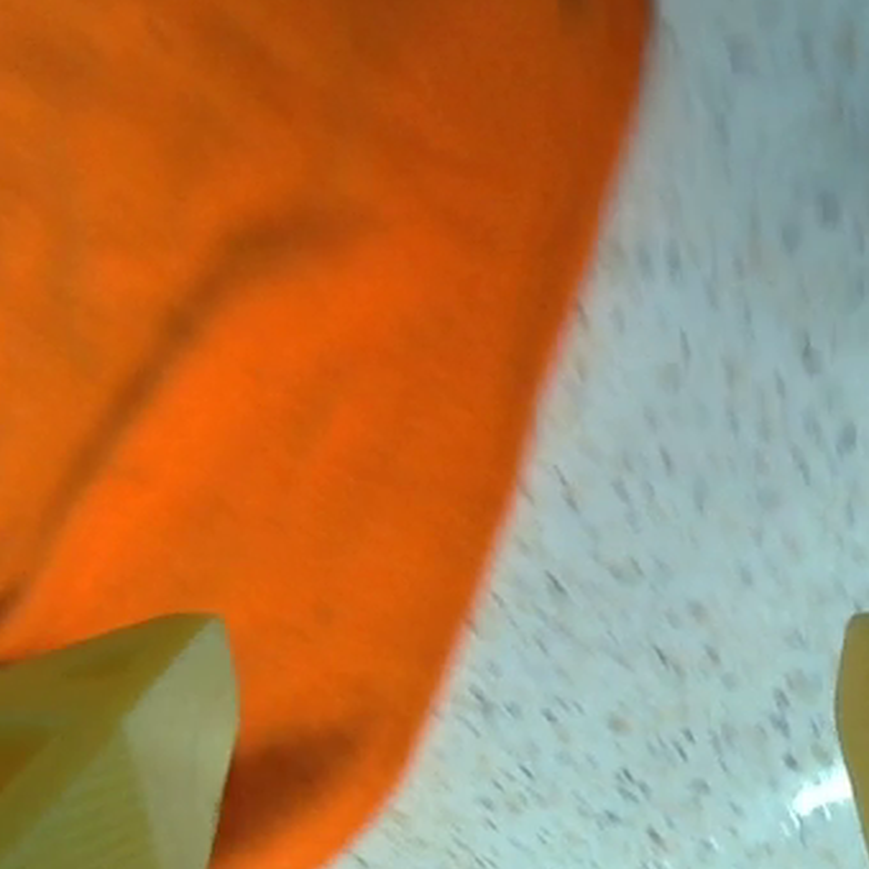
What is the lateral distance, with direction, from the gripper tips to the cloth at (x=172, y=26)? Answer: That's 6.4 centimeters to the left.
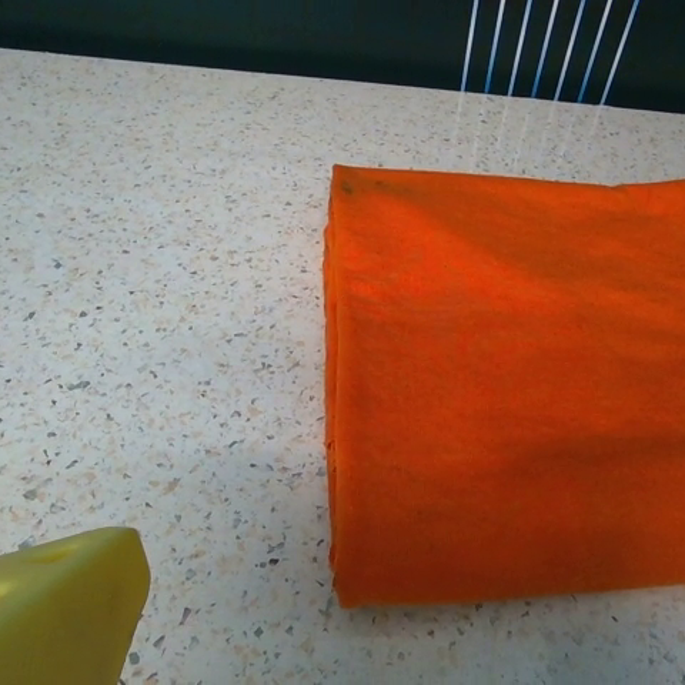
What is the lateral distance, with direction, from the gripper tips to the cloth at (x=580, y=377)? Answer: That's 6.2 centimeters to the right.
